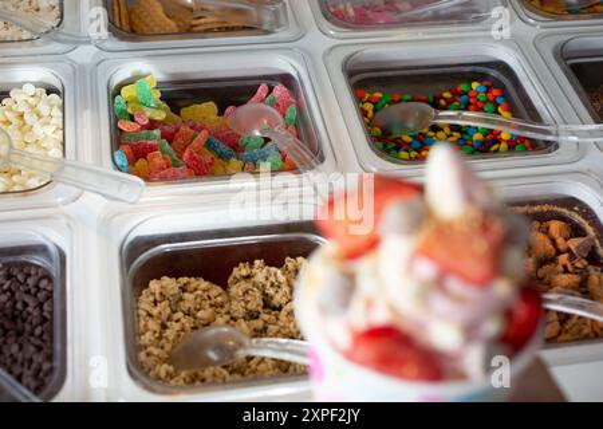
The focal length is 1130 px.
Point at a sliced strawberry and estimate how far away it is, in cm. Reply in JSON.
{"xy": [359, 204], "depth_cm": 47.0}
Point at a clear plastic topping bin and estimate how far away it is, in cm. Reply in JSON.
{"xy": [440, 82], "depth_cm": 83.7}
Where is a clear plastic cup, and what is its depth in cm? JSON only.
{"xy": [375, 384], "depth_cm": 44.7}
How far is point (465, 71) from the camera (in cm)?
83.6
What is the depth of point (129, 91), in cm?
75.0
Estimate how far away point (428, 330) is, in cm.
43.8
